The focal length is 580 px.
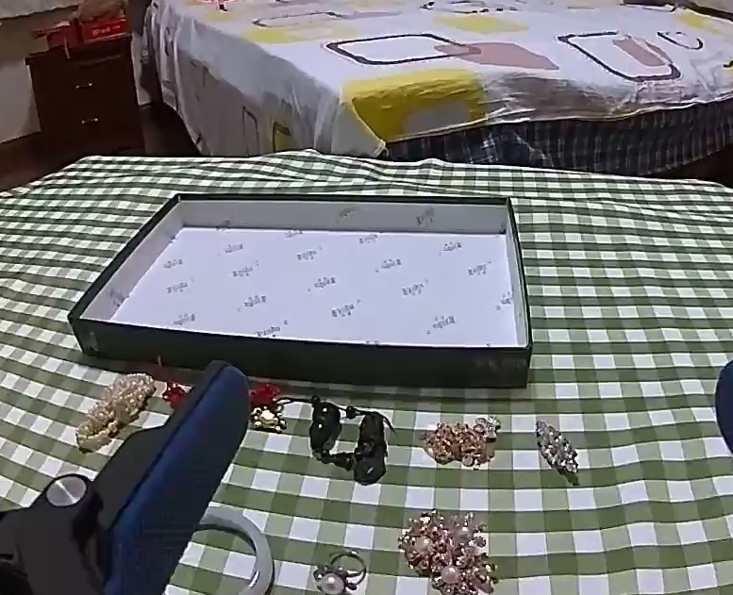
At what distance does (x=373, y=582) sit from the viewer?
0.261 metres

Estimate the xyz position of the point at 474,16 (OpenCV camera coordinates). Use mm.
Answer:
(246, -678, 1268)

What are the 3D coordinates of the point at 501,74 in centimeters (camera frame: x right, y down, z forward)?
(19.7, -33.3, 80.6)

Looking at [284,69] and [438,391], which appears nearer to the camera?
[438,391]

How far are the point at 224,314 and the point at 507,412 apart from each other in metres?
0.228

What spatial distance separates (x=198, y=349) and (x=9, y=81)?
252.1 cm

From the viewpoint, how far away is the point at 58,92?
6.506ft

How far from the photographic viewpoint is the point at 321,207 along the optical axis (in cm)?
53.9

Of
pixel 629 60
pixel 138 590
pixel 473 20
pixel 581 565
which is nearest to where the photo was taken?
pixel 138 590

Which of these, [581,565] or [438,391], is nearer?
[581,565]

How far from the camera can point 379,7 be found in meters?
1.509

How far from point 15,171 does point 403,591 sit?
98.32 inches

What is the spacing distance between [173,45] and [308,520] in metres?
1.858

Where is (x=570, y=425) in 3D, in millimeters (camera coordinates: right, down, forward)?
(119, 80, 330)

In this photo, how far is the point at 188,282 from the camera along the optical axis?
48.9 centimetres

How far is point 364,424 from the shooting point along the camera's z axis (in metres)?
0.339

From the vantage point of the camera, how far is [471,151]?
0.824m

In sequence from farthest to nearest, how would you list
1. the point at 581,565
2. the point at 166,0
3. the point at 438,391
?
the point at 166,0 > the point at 438,391 > the point at 581,565

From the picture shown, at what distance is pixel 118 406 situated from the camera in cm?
35.1

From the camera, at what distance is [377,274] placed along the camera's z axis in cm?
47.9

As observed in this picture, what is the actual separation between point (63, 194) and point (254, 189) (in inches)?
10.68

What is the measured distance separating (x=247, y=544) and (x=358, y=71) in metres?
0.694

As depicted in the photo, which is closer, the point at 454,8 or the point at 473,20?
the point at 473,20
